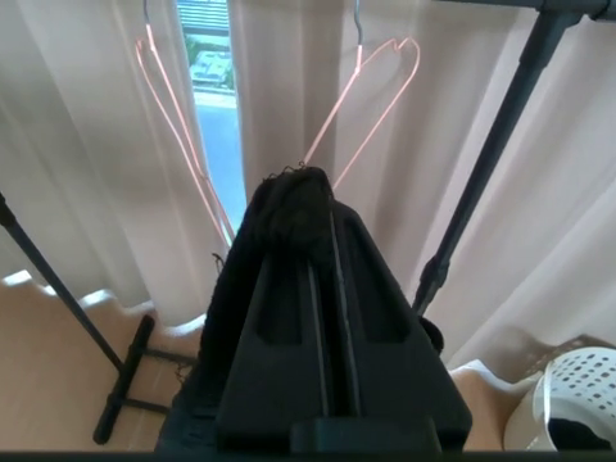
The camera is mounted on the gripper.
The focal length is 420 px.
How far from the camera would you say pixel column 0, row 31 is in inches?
26.2 in
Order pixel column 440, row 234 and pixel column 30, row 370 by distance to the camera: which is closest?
pixel column 440, row 234
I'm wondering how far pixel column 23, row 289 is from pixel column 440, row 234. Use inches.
58.2 in
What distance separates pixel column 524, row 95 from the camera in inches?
14.4 in
